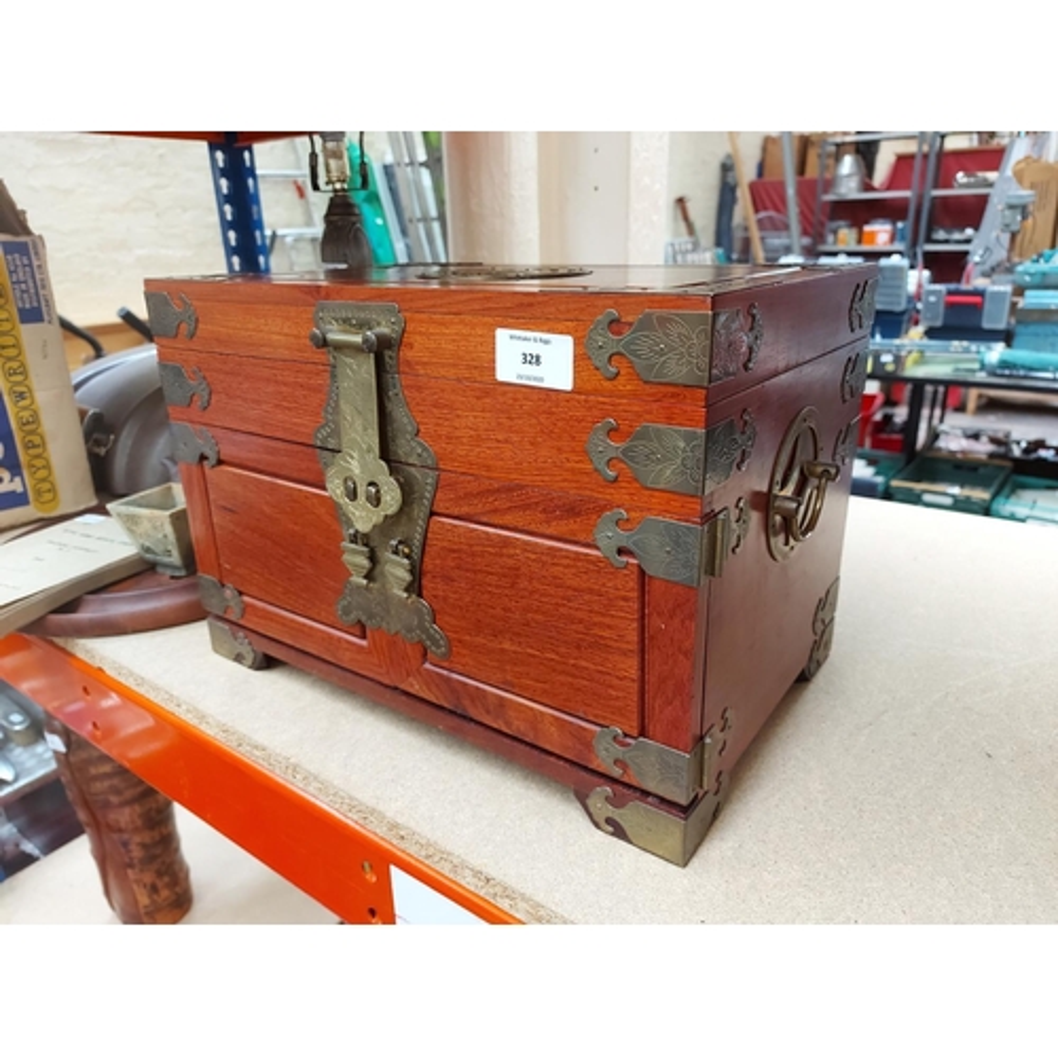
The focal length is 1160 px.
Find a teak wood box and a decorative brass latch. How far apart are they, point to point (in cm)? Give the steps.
Teak wood box: pixel (534, 502), depth ≈ 58.6 cm
Decorative brass latch: pixel (377, 470), depth ≈ 63.3 cm
Difference in the image plane ≈ 8.7 cm
Depth difference = 63.3 − 58.6 = 4.7 cm
Straight-line distance = √(difference in the image plane² + depth difference²) = √(8.7² + 4.7²) = 9.9 cm
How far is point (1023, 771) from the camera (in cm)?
65.6
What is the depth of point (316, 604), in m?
0.70
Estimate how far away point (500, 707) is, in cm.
63.6
